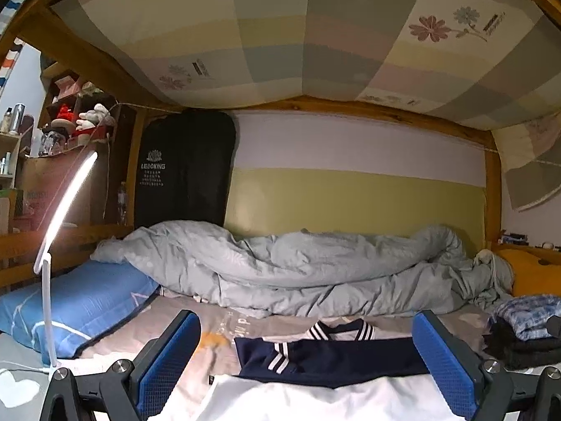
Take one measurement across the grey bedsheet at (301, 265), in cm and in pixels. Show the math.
Real size: about 29.4 cm
Edge pixels: (301, 316), (302, 231)
Size in the image = sqrt((302 - 301)^2 + (316 - 231)^2) = 85 px
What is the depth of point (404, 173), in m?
1.204
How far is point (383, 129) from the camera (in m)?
1.177
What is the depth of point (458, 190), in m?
1.226
